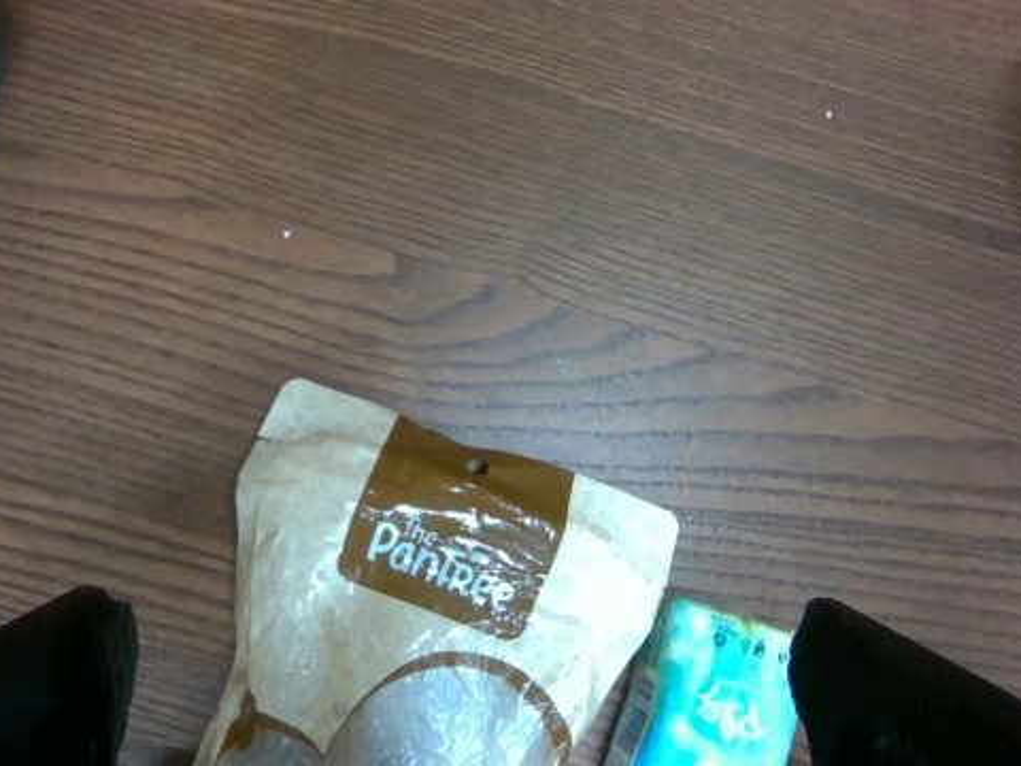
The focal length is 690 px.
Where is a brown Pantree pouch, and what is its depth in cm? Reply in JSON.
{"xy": [452, 571], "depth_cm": 22.9}
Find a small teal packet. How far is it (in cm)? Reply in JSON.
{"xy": [707, 715], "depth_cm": 22.9}
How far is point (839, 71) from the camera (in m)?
0.307
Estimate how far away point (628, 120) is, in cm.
29.2
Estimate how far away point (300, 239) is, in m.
0.270
